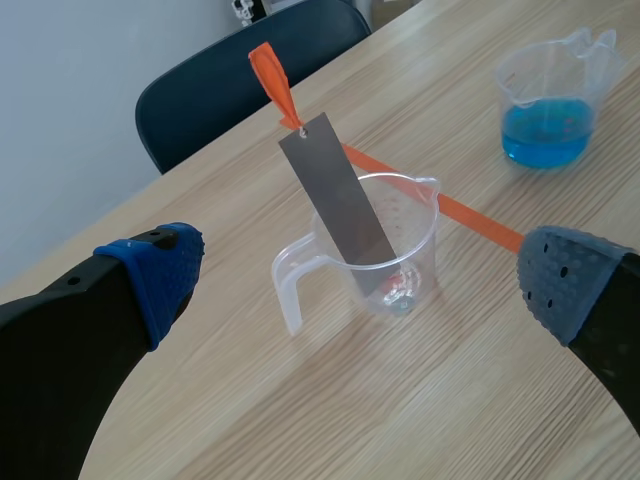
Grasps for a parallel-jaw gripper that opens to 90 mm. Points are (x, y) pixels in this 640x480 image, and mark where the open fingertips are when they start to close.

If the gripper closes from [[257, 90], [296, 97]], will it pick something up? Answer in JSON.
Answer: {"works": true}

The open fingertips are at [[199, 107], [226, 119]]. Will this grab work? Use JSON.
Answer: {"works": false, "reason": "misses"}

